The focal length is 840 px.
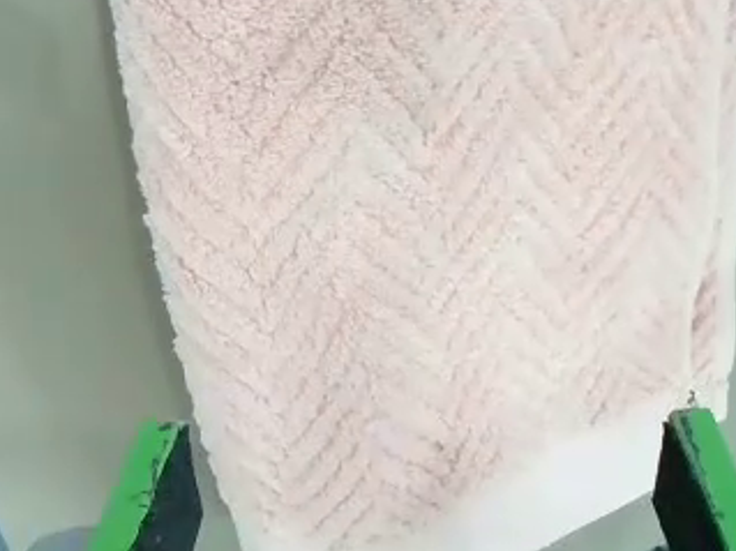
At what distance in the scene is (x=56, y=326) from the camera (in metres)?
0.250

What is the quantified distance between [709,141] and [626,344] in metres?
0.072

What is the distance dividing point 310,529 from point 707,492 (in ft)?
0.503

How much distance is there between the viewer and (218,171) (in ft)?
0.638

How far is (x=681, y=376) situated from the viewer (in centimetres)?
28.3

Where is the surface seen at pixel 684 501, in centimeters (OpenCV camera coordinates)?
(4.8, 3.6, 12.0)

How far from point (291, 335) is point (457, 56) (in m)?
0.083

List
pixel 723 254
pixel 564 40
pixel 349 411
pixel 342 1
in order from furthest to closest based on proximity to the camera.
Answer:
pixel 723 254 → pixel 349 411 → pixel 564 40 → pixel 342 1

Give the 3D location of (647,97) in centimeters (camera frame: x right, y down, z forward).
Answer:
(7.9, -5.0, 22.4)

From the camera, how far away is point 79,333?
0.254 metres

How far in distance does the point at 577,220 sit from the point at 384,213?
0.060 meters

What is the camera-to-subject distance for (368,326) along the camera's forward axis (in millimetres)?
224

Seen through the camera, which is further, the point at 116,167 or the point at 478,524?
the point at 478,524

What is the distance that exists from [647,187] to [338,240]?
95mm

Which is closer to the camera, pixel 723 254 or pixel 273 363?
pixel 273 363

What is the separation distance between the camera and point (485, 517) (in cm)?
26.9

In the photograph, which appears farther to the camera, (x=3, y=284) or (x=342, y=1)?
(x=3, y=284)

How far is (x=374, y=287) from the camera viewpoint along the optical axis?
0.722 ft

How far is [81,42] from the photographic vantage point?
0.216 metres

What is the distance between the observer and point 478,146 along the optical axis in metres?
0.213

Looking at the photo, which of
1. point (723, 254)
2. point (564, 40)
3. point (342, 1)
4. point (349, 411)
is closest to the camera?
point (342, 1)

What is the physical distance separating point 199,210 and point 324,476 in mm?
88

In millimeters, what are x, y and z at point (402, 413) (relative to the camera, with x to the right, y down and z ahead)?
(10, 40, 238)
